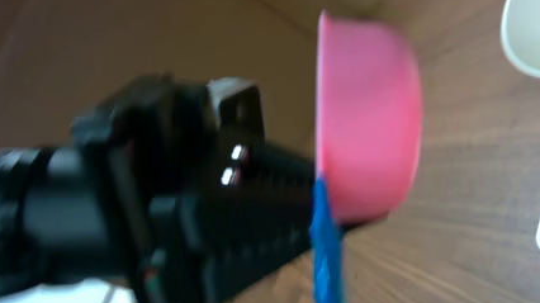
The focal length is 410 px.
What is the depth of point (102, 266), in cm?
15.0
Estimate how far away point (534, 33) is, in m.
0.257
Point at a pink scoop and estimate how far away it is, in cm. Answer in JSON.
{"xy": [369, 91], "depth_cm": 12.3}
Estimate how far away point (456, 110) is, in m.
0.456
